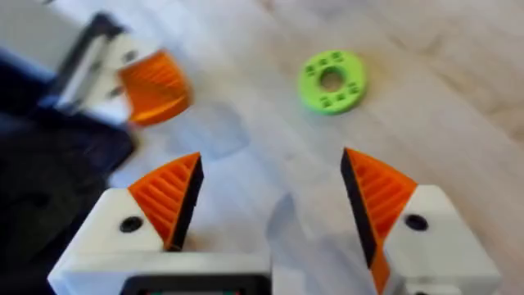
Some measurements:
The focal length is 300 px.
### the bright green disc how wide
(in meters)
0.088 meters

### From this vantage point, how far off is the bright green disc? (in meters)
0.402 meters

